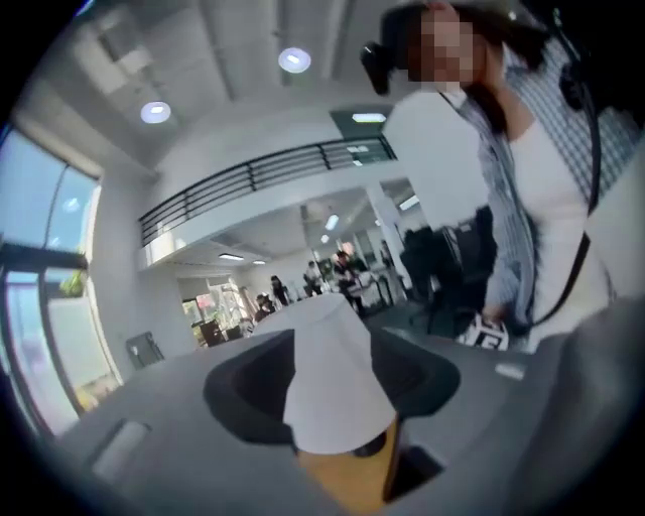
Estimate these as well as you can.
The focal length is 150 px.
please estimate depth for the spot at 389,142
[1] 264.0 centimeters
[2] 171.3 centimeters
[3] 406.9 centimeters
[1]
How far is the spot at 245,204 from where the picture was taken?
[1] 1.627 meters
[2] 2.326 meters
[2]
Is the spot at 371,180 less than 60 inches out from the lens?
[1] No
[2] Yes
[1]
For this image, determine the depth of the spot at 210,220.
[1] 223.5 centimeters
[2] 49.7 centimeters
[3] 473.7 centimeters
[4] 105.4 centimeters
[1]
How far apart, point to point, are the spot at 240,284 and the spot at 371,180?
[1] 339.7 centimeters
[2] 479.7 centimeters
[2]
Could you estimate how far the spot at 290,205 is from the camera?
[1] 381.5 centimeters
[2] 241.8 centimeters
[2]
